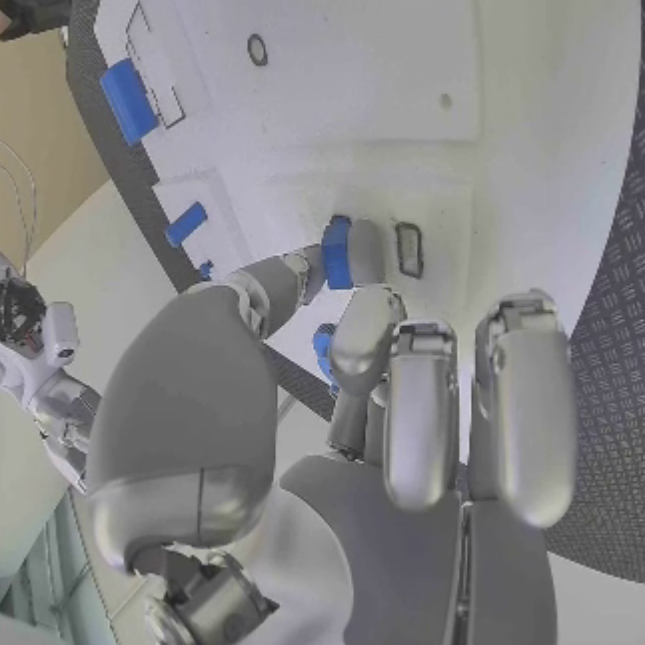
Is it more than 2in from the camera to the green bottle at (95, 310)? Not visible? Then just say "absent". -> absent
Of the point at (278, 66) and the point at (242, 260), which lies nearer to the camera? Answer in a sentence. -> Weighing the point at (278, 66) against the point at (242, 260) for camera distance, the nearer is the point at (278, 66).
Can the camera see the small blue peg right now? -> yes
